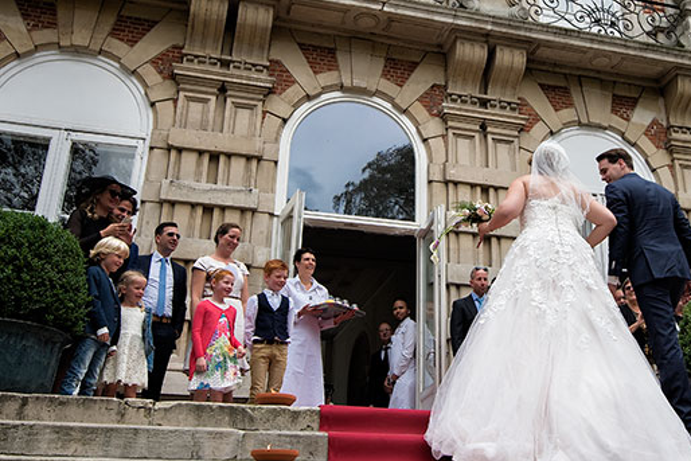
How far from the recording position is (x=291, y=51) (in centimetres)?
939

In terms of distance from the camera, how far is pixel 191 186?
8572mm

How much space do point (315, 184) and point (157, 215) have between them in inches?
68.5

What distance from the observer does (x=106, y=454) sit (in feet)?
13.6

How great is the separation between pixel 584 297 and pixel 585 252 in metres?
0.39

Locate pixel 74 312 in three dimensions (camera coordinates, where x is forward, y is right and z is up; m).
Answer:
(5.46, -1.68, -0.49)

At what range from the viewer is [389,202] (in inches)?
371

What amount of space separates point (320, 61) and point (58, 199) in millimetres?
3186

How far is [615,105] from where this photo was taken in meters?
10.1

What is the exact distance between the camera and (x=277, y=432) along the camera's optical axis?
449 centimetres

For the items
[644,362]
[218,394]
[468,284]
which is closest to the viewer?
[644,362]

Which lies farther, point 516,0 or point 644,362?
point 516,0

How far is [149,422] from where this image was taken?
15.0 feet

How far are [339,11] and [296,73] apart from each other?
2.86ft

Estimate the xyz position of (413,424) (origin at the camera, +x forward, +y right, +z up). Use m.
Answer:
(5.17, 0.45, -1.20)

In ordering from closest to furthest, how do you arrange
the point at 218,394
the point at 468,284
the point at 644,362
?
the point at 644,362 → the point at 218,394 → the point at 468,284

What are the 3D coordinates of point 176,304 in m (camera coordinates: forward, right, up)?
(6.95, -1.34, -0.58)

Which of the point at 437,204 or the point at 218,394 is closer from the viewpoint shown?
the point at 218,394

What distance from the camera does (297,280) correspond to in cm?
752

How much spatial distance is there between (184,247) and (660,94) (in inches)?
251

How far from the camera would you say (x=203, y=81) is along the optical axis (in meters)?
9.01

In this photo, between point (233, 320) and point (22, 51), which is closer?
point (233, 320)

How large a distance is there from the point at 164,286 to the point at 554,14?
6220 millimetres
